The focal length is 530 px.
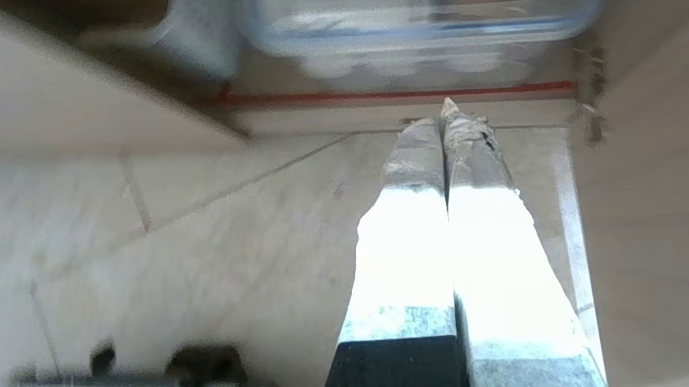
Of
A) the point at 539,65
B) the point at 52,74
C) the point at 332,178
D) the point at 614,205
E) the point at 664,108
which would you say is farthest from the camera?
the point at 332,178

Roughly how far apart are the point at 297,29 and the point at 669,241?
1.117ft

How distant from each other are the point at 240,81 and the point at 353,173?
0.20 metres

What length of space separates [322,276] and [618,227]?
1.291 ft

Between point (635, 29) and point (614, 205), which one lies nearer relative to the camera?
point (635, 29)

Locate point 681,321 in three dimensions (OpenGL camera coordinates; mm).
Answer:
(242, -93, -361)

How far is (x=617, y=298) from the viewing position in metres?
0.51

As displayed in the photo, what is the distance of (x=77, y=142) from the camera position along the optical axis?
0.71 meters

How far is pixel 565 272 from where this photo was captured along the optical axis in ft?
2.21

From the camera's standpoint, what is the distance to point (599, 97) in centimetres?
49.5

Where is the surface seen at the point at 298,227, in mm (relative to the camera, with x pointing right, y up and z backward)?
(-62, -47, -750)

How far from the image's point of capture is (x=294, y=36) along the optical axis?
45.1 centimetres

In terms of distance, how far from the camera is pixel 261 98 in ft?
2.22

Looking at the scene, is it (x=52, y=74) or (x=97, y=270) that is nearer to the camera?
(x=52, y=74)

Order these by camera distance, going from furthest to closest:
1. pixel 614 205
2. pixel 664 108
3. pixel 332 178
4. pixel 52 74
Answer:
pixel 332 178 → pixel 614 205 → pixel 52 74 → pixel 664 108

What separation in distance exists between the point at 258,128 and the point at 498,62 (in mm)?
313

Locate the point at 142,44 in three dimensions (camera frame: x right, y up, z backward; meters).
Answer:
(-0.183, 0.137, -0.495)

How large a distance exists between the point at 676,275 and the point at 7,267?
858mm

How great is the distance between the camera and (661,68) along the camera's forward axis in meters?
0.34

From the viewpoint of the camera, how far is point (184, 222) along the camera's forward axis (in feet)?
2.56

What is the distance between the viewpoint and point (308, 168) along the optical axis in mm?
757

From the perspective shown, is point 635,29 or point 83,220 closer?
point 635,29

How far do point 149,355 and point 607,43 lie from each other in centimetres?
69.5
